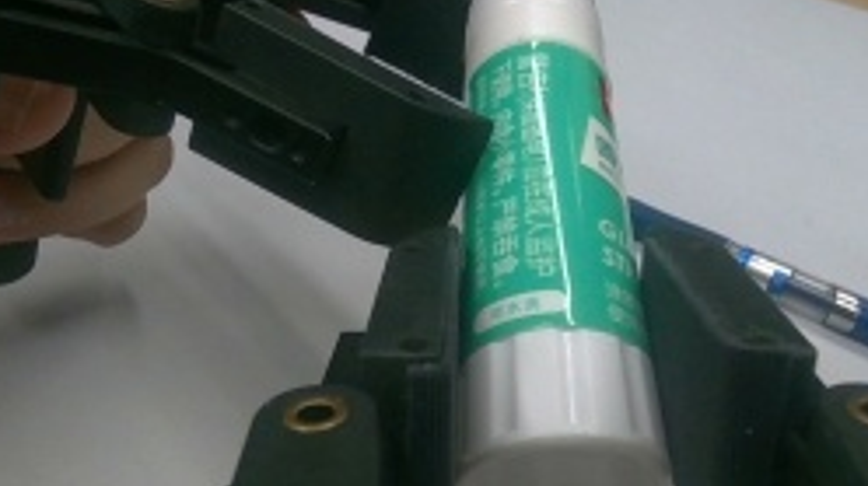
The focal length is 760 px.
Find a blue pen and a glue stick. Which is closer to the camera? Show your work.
Blue pen: pixel (852, 316), depth ≈ 21.4 cm
Glue stick: pixel (565, 466), depth ≈ 7.2 cm
Compare the depths: 7.2 < 21.4
Answer: glue stick
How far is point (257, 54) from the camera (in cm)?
10.7
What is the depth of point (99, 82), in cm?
10.6
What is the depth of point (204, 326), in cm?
21.7
